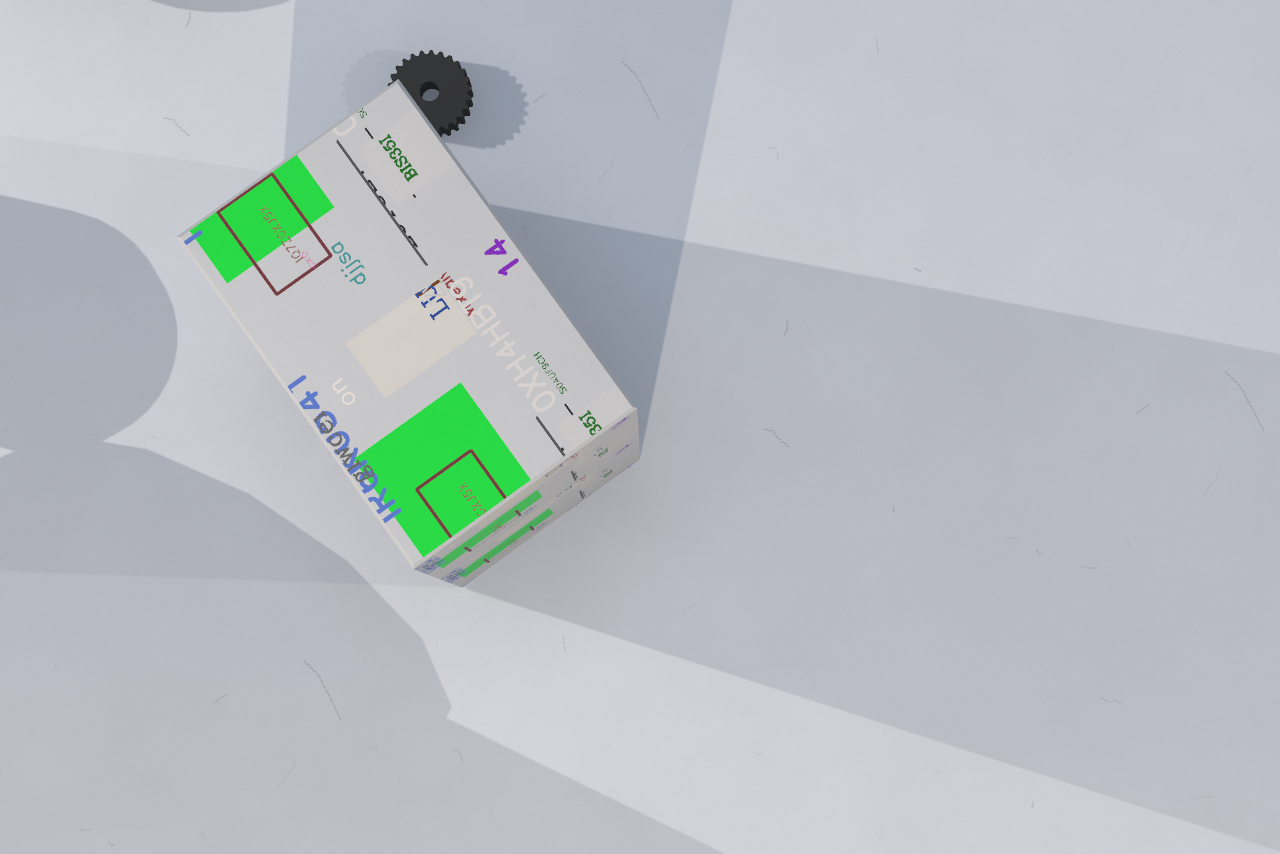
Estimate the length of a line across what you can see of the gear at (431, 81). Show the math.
True size ≈ 2.2 cm
Opposite edges: (409, 60), (466, 115)
Size in pixels = √((466 − 409)² + (115 − 60)²) = 79 px
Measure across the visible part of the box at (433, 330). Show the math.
True size ≈ 6.1 cm
Opposite edges: (307, 420), (530, 261)
Size in pixels = √((530 − 307)² + (420 − 261)²) = 274 px
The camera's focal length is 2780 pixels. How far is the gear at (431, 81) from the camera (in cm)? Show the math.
Depth = focal length × true size ÷ size in pixels = 2780 × 2.2 ÷ 79 = 77.4 cm
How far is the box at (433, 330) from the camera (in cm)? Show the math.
Depth = focal length × true size ÷ size in pixels = 2780 × 6.1 ÷ 274 = 61.9 cm
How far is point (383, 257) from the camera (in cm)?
61.8
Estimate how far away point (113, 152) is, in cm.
78.1
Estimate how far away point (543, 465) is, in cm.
61.4
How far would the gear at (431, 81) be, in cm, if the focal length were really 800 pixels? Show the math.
Depth = focal length × true size ÷ size in pixels = 800 × 2.2 ÷ 79 = 22.3 cm
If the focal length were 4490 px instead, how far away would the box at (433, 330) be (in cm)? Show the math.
Depth = focal length × true size ÷ size in pixels = 4490 × 6.1 ÷ 274 = 100.0 cm
